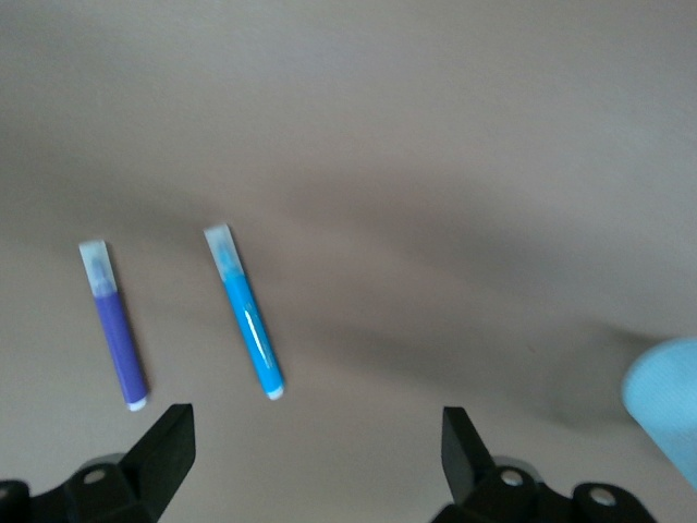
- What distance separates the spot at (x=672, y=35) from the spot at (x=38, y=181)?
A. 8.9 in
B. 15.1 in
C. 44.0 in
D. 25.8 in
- B
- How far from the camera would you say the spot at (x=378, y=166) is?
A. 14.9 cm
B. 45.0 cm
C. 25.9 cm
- C
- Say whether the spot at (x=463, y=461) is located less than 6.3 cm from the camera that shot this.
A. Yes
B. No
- B
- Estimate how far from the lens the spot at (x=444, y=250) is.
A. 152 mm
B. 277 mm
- B
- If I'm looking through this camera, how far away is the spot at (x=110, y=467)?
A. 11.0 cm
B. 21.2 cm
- A
